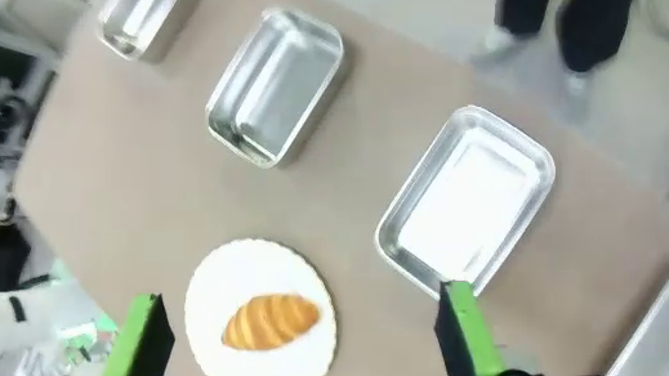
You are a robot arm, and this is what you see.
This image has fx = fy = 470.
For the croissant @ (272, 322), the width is 6.4 centimeters.
